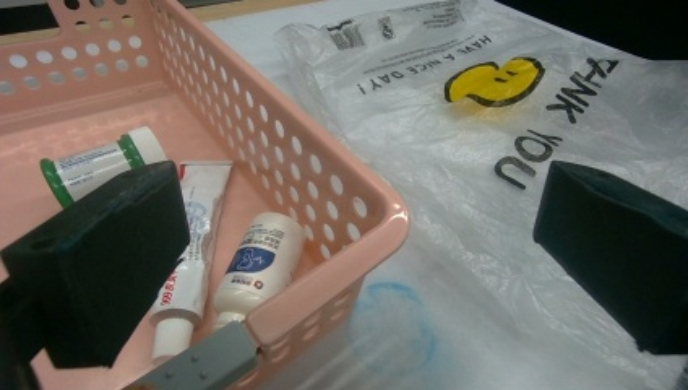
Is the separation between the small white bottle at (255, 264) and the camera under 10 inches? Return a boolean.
True
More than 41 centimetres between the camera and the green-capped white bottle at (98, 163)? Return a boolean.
False
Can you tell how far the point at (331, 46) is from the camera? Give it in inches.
12.6 inches.
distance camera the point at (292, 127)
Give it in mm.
Roughly 158 millimetres.
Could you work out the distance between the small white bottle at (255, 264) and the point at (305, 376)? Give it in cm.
The distance is about 5.6 centimetres.
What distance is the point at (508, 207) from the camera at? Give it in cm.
Close to 24.4 centimetres.
